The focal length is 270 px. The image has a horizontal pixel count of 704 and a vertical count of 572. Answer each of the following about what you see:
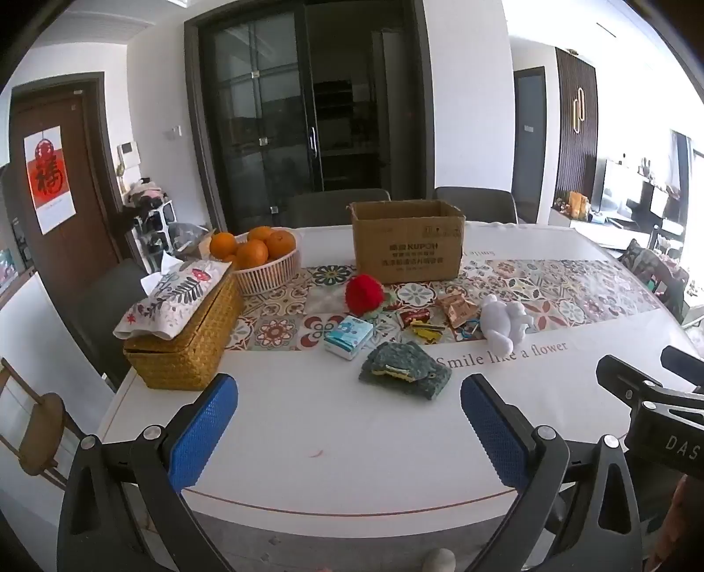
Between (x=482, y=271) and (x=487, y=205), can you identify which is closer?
(x=482, y=271)

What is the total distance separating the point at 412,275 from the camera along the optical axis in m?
0.58

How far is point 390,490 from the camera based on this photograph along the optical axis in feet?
0.82

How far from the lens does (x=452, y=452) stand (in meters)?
0.28

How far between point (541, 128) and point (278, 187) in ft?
9.98

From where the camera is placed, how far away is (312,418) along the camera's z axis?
0.34 metres

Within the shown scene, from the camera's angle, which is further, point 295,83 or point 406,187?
point 406,187

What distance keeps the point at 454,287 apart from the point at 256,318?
428 mm

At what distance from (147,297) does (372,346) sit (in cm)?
39.0

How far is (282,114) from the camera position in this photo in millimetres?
1414

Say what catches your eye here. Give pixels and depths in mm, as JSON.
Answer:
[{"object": "red plush ball", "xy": [364, 294], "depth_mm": 480}, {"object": "white plush animal", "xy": [504, 322], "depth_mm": 398}, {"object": "wicker basket", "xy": [187, 348], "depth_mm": 342}, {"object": "green knitted toy", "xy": [405, 371], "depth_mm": 358}, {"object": "open cardboard box", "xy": [407, 240], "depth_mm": 527}, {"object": "tissue pack", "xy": [349, 337], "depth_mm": 430}]

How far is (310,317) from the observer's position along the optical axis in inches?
20.65

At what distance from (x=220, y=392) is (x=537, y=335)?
1.719 feet

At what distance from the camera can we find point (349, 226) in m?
0.91

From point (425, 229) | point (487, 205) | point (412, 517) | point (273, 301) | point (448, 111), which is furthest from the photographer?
point (448, 111)

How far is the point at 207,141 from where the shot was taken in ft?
4.72

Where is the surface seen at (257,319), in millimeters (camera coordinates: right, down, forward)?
(-186, 41, 529)

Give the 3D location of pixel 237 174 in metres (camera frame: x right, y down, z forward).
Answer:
(-0.787, -0.880, 1.649)
